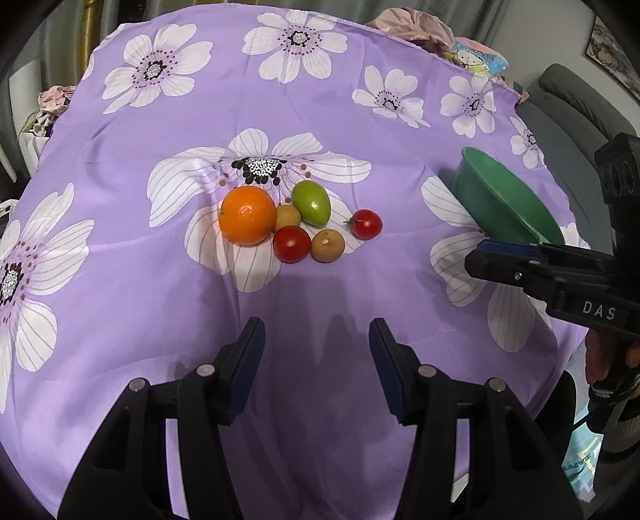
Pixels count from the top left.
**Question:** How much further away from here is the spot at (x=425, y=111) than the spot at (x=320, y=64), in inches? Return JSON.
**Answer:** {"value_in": 6.0}

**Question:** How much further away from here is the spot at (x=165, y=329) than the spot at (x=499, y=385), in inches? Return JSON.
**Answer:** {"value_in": 2.2}

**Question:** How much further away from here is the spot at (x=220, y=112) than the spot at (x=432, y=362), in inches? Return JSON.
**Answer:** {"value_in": 6.1}

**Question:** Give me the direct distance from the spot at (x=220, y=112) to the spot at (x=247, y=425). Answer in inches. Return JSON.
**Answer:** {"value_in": 16.2}

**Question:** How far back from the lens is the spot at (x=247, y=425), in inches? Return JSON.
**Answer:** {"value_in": 4.2}

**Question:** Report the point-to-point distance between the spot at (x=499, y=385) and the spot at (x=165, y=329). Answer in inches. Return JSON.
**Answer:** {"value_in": 6.3}

